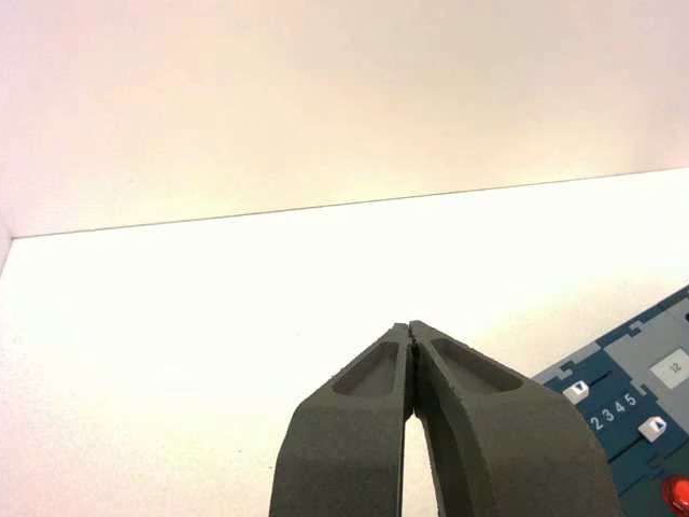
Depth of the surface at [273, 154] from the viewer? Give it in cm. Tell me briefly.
From the lens, the surface at [273, 154] is about 61.0 centimeters away.
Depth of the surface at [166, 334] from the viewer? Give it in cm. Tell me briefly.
From the lens, the surface at [166, 334] is about 53.0 centimeters away.
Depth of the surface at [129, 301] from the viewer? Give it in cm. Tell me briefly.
From the lens, the surface at [129, 301] is about 56.1 centimeters away.
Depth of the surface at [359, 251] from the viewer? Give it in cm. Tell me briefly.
From the lens, the surface at [359, 251] is about 62.6 centimeters away.
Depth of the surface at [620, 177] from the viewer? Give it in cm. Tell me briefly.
From the lens, the surface at [620, 177] is about 76.8 centimeters away.
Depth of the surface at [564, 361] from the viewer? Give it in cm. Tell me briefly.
From the lens, the surface at [564, 361] is about 42.5 centimeters away.
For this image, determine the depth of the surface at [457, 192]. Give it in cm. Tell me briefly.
From the lens, the surface at [457, 192] is about 72.4 centimeters away.
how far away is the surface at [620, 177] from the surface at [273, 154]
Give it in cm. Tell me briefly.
The Euclidean distance from the surface at [273, 154] to the surface at [620, 177] measures 58.7 centimeters.
